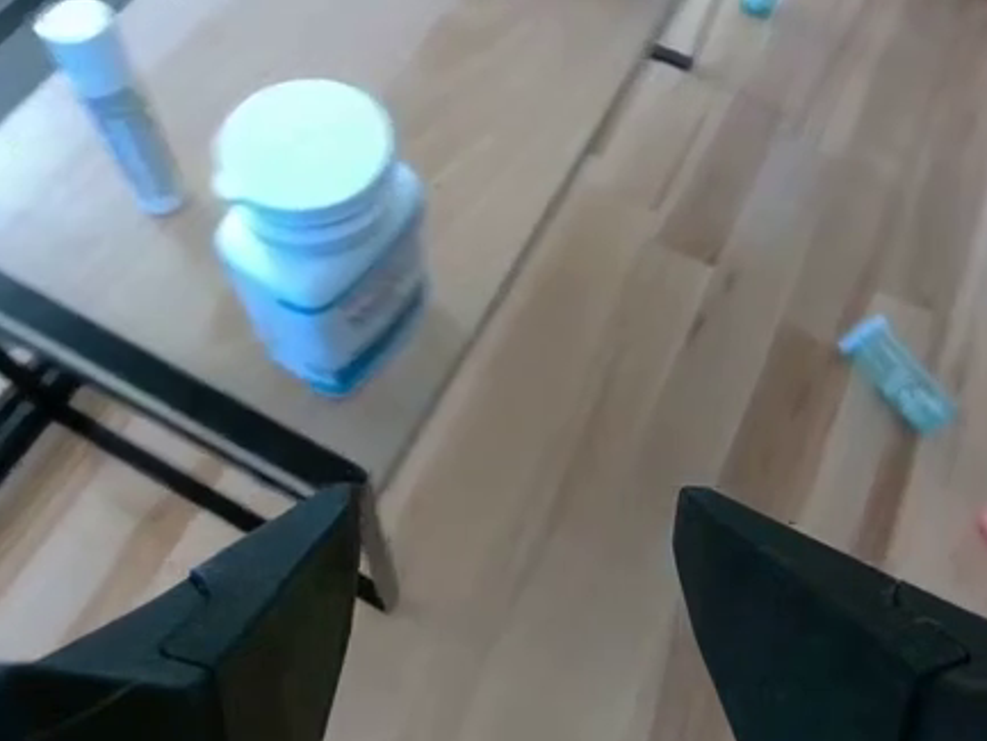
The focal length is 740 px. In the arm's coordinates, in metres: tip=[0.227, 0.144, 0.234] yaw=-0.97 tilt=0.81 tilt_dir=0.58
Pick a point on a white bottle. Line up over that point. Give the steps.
White bottle: pixel (315, 240)
Spot straight below the gripper: (482, 680)
Gap right in the picture ≈ -0.044 m
Gap up in the picture ≈ 0.072 m
Picture right, in the arm's axes = (cos(yaw), sin(yaw)) = (cos(-0.97), sin(-0.97)) = (0.565, -0.825)
Picture up, in the arm's axes = (-sin(yaw), cos(yaw)) = (0.825, 0.565)
Move = gap right · picture right + gap up · picture up = -0.044 · (0.565, -0.825) + 0.072 · (0.825, 0.565) = (0.035, 0.077) m
New position = tip + move = (0.227, 0.144) + (0.035, 0.077) = (0.262, 0.221) m
Length of the move = √(0.035² + 0.077²) = 0.085 m
Already lined up (within 0.02 m)? 0.085 ≥ 0.02, so no
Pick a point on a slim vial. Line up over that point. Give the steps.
Slim vial: pixel (78, 35)
Spot straight below the gripper: (482, 680)
Gap right in the picture ≈ -0.112 m
Gap up in the picture ≈ 0.140 m
Picture right, in the arm's axes = (cos(yaw), sin(yaw)) = (cos(-0.97), sin(-0.97)) = (0.565, -0.825)
Picture up, in the arm's axes = (-sin(yaw), cos(yaw)) = (0.825, 0.565)
Move = gap right · picture right + gap up · picture up = -0.112 · (0.565, -0.825) + 0.140 · (0.825, 0.565) = (0.052, 0.171) m
New position = tip + move = (0.227, 0.144) + (0.052, 0.171) = (0.279, 0.315) m
Length of the move = √(0.052² + 0.171²) = 0.179 m
Already lined up (within 0.02 m)? 0.179 ≥ 0.02, so no
